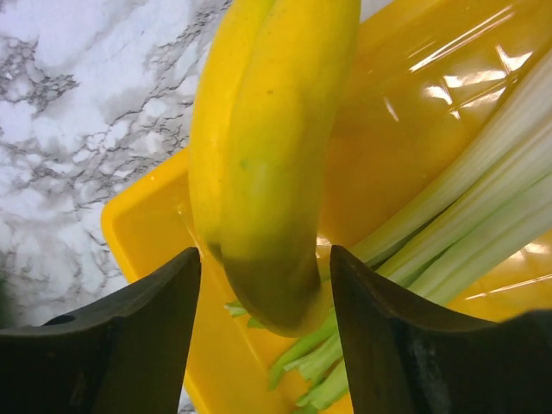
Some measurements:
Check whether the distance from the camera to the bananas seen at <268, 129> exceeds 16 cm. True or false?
False.
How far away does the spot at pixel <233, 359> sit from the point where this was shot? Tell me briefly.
24.6 cm, roughly.
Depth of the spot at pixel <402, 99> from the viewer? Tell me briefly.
Somewhere near 18.5 cm.
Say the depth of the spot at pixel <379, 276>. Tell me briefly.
The depth is 10.4 cm.
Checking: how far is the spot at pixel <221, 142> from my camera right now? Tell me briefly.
Roughly 11.5 cm from the viewpoint.
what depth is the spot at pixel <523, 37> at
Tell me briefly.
I'd say 15.8 cm.
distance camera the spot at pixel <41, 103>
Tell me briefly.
30.3 cm or so.
